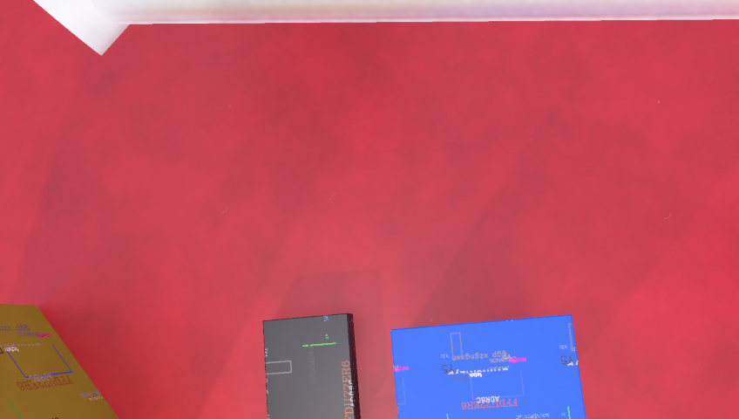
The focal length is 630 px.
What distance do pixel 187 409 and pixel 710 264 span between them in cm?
44.7

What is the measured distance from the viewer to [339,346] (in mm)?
503

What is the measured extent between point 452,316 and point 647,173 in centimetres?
20.1

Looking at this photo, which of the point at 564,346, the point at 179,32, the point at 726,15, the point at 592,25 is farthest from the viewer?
the point at 179,32

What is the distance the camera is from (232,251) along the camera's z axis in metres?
0.559

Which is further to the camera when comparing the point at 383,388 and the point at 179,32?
the point at 179,32

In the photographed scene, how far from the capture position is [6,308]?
0.528 meters

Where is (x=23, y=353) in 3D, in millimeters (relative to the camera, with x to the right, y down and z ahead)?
(-273, 114, 500)

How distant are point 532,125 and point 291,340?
0.896 ft

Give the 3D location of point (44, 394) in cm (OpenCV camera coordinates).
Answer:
(-24.8, 14.0, 48.2)

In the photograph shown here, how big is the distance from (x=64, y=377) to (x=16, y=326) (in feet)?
0.187

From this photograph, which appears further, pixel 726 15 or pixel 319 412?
pixel 319 412

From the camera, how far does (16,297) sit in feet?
1.893

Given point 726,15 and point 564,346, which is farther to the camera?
point 564,346

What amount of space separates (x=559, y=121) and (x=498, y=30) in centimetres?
10.0

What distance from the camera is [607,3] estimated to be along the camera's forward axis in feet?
0.706

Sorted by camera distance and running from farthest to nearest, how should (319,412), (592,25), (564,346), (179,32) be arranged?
(179,32) → (592,25) → (319,412) → (564,346)

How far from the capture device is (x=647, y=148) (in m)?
0.530

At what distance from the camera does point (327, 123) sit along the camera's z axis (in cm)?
57.0

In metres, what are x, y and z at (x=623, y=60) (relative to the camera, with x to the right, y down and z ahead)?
(0.219, -0.128, 0.547)

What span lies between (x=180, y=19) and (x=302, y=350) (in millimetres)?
280

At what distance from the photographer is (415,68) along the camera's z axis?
22.41 inches

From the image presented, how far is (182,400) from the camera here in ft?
1.773
